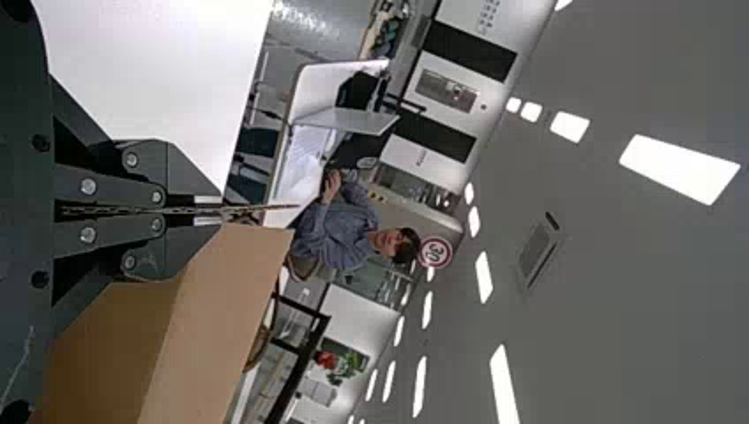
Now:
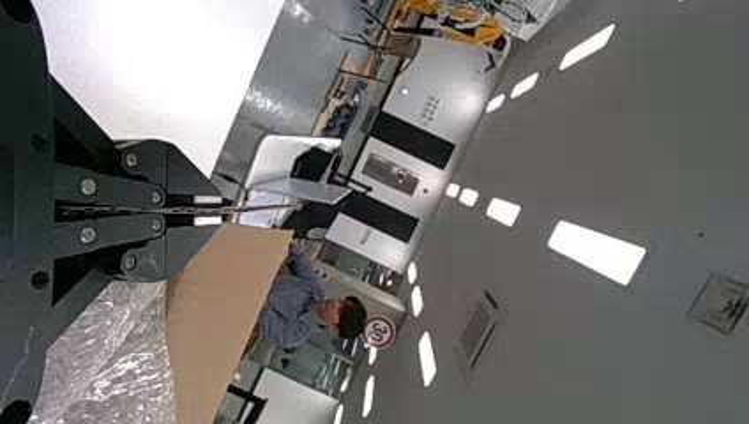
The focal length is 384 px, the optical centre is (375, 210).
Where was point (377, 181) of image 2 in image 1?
[431, 99]
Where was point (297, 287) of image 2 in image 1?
[352, 214]
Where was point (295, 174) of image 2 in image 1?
[340, 103]
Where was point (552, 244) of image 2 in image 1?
[624, 161]
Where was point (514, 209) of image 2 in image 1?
[583, 123]
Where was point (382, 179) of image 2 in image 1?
[437, 97]
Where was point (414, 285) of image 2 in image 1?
[471, 206]
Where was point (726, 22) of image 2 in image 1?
out of view
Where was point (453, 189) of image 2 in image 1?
[513, 104]
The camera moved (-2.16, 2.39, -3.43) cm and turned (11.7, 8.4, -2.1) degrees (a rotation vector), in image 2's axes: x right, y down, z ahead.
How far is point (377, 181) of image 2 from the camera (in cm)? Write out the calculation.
In image 1: (431, 99)
Lens distortion: small
Without the rotation = (431, 99) rotated by (-11.7, -8.4, 2.1) degrees = (376, 182)
Disparity in x = 376 − 377 = -1 px, too small to triangulate
Depth ≈ 978.4 cm
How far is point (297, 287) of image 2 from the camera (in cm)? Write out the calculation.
In image 1: (352, 214)
Lens distortion: small
Without the rotation = (352, 214) rotated by (-11.7, -8.4, 2.1) degrees = (292, 293)
Disparity in y = 293 − 287 = 6 px, too small to triangulate
Depth ≈ 192.1 cm
